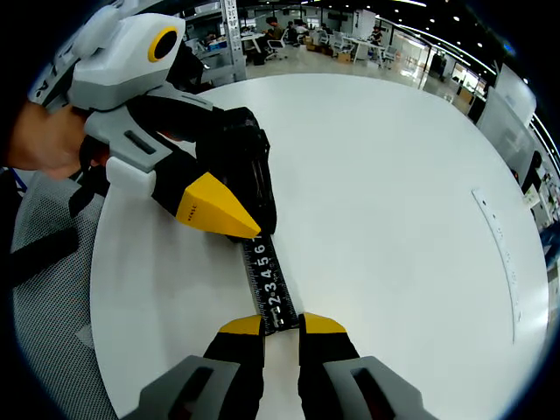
1. Okay, pixel [161, 236] versus the case at [240, 163]: which one's closer to the camera? Use a full sentence.
Of the case at [240, 163] and pixel [161, 236], the one nearer the lens is the case at [240, 163].
2. Okay, pixel [411, 282] versus pixel [426, 166]: which one's closer to the camera? Use a full sentence.
Of pixel [426, 166] and pixel [411, 282], the one nearer the lens is pixel [411, 282].
3. Okay, pixel [392, 98] versus pixel [406, 346]: which one's closer to the camera? Use a full sentence.
Of pixel [406, 346] and pixel [392, 98], the one nearer the lens is pixel [406, 346].
4. Okay, pixel [171, 361] versus pixel [269, 87]: which one's closer to the camera? Use a full sentence.
Of pixel [269, 87] and pixel [171, 361], the one nearer the lens is pixel [171, 361].
